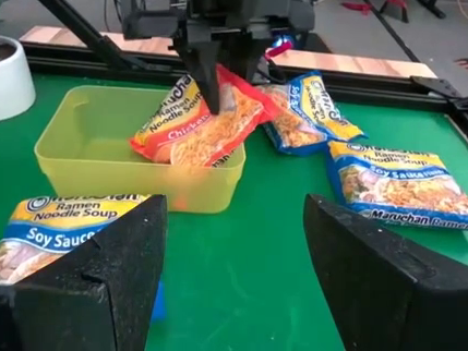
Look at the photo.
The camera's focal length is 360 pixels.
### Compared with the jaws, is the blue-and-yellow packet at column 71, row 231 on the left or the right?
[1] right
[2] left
[2]

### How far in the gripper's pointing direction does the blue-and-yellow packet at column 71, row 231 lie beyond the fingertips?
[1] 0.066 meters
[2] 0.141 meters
[2]

